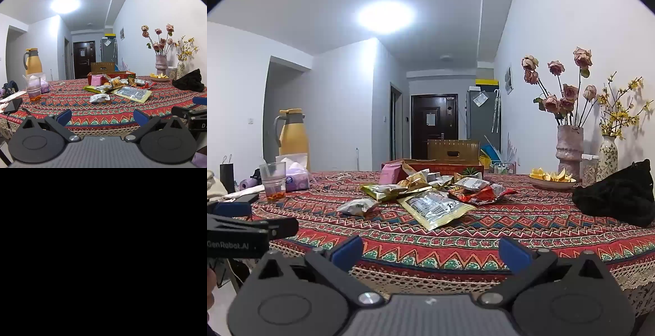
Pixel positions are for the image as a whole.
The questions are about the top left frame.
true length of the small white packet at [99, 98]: 72 millimeters
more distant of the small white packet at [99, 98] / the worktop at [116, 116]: the small white packet
